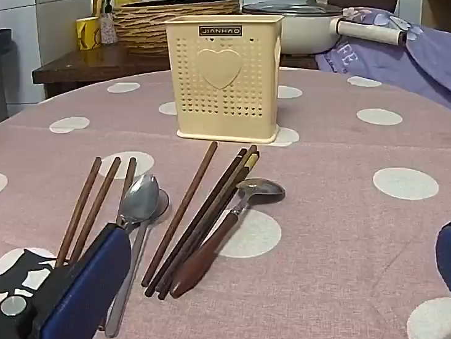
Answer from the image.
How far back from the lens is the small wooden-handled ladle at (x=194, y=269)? Approx. 25.2 cm
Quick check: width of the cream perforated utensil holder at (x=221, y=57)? Approx. 13.4 cm
